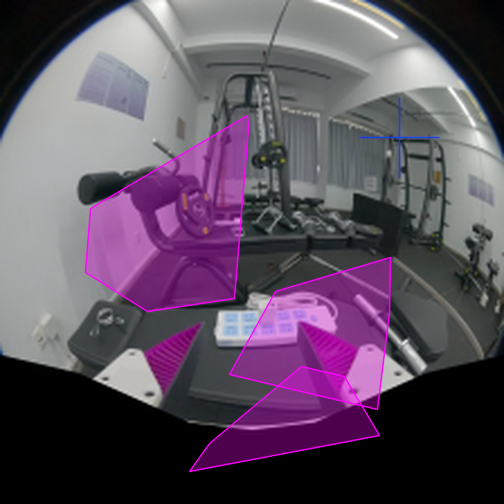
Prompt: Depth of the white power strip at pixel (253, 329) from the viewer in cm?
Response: 45 cm.

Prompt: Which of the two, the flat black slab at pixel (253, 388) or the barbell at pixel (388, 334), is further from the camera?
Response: The barbell.

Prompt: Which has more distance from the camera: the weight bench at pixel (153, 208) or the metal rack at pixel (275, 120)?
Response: The metal rack.

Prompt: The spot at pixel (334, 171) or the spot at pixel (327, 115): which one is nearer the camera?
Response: The spot at pixel (327, 115).

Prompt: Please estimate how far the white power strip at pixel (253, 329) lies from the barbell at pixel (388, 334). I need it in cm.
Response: 45 cm.

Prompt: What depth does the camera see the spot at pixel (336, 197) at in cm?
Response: 459 cm.

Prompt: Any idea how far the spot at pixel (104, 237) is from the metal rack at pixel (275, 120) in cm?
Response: 205 cm.

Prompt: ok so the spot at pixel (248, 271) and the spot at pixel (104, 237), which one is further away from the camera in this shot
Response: The spot at pixel (248, 271).

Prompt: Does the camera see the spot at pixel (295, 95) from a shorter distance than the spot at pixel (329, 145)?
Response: Yes.

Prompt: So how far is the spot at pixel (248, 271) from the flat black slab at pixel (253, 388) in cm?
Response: 156 cm.

